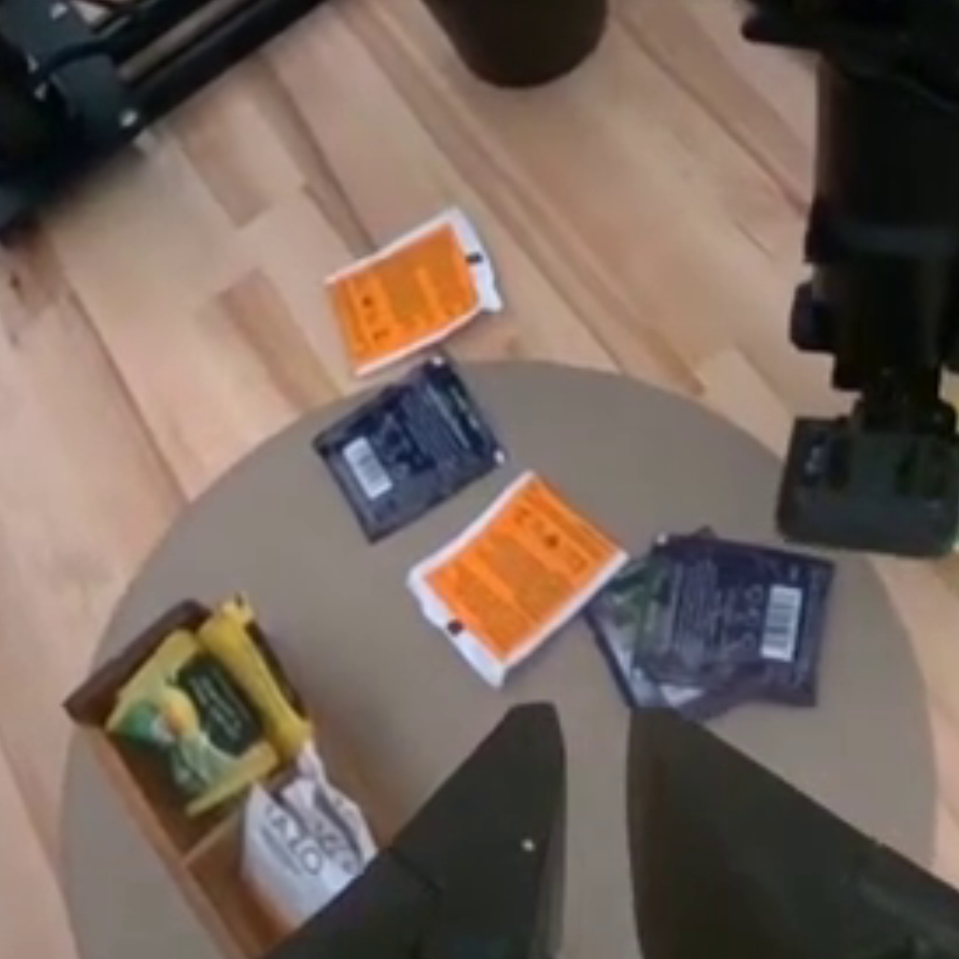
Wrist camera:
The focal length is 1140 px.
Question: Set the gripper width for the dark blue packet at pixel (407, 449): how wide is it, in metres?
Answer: Maybe 0.073 metres.

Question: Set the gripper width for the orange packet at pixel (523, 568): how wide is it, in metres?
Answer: Maybe 0.080 metres.

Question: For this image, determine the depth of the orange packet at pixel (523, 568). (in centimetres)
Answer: Estimated at 50.0 centimetres.

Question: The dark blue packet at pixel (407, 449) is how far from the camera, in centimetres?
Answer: It's 53.4 centimetres away.

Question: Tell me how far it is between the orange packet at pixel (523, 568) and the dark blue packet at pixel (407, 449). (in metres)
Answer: 0.084 metres

